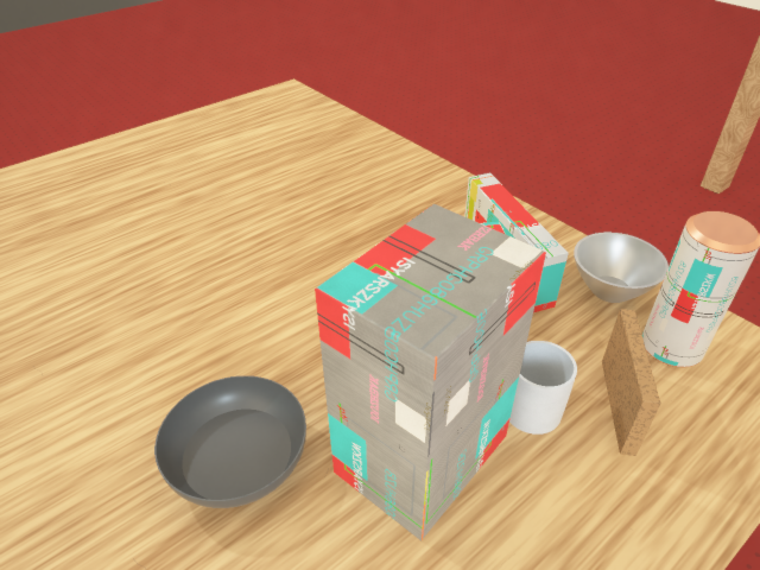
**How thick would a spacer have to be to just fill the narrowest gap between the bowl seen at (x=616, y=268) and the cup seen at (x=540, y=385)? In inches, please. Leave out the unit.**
4.5

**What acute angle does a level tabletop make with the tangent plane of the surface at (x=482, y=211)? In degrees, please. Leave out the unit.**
90

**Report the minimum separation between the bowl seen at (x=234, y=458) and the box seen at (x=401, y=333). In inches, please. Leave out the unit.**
0.8

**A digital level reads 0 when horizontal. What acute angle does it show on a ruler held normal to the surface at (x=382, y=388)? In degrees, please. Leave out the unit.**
0

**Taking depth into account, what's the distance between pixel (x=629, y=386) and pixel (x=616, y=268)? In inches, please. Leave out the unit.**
7.8

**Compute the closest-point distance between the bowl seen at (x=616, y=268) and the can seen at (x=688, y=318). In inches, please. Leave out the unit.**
0.6

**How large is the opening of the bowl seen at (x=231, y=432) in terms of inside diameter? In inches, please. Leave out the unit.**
4.2

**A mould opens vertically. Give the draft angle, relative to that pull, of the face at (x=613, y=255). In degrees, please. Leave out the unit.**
33

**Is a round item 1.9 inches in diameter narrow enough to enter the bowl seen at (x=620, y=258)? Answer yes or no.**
Yes.

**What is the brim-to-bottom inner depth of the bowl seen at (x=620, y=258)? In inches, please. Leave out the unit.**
1.5

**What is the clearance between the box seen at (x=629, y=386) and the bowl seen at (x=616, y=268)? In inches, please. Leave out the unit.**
2.2

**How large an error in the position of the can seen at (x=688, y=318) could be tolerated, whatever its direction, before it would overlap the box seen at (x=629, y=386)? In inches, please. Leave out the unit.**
1.3

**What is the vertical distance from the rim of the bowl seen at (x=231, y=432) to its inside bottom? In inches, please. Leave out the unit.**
1.0

